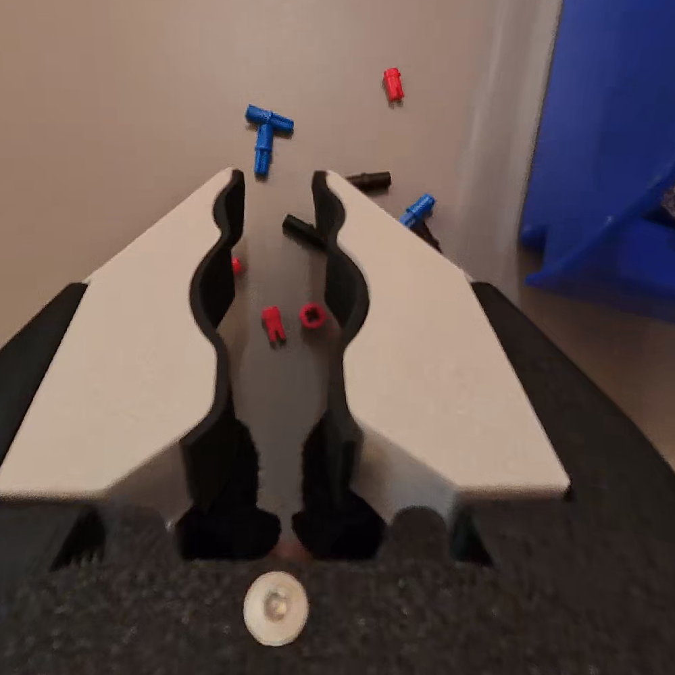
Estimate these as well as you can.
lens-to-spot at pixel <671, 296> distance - 5.1 inches
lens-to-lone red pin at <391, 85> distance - 6.6 inches
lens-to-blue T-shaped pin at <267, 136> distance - 6.3 inches
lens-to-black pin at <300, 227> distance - 6.4 inches
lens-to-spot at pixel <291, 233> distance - 6.5 inches
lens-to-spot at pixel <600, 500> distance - 2.8 inches
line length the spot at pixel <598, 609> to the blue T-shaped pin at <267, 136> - 5.6 inches
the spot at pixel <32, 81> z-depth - 6.1 inches
